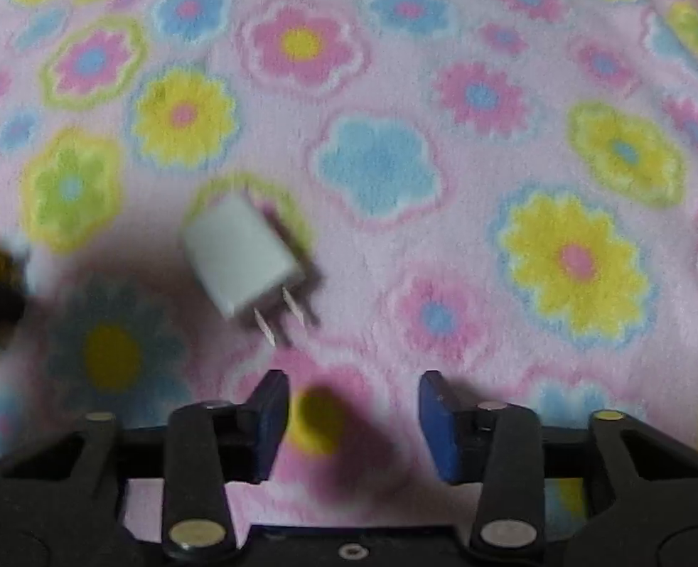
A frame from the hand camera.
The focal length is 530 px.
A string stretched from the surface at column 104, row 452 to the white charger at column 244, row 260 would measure 11.4 centimetres.
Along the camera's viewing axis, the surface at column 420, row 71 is 23.2 centimetres out.
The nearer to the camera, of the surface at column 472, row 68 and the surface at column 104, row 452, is the surface at column 104, row 452.
